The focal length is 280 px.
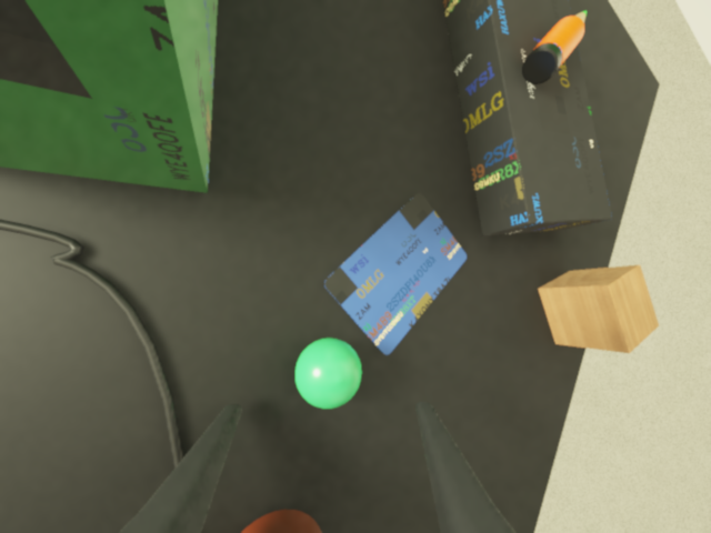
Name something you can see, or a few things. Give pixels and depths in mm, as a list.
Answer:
- card (397, 273): 160 mm
- ball (328, 373): 110 mm
- marker (553, 49): 159 mm
- cube (600, 309): 177 mm

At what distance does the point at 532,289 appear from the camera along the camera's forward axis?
207 millimetres

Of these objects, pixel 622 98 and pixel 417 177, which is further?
pixel 622 98

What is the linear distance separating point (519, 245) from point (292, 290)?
0.170 m

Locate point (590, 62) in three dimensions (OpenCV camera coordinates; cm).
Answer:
(23.8, -20.6, 28.2)

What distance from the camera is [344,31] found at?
166 mm

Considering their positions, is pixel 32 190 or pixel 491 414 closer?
pixel 32 190

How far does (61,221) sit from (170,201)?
0.036 meters

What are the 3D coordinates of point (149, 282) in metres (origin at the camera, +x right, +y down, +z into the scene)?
(-0.084, 0.007, 0.113)

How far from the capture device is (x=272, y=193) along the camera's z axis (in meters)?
0.138

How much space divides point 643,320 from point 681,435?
2.688m

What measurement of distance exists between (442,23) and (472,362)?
0.778 feet

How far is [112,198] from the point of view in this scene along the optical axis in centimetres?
11.2

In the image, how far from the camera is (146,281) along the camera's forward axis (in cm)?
11.3

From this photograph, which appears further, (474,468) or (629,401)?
(629,401)

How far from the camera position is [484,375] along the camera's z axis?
7.04 inches

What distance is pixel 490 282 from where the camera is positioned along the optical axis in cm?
19.0

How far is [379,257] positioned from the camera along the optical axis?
0.514 ft
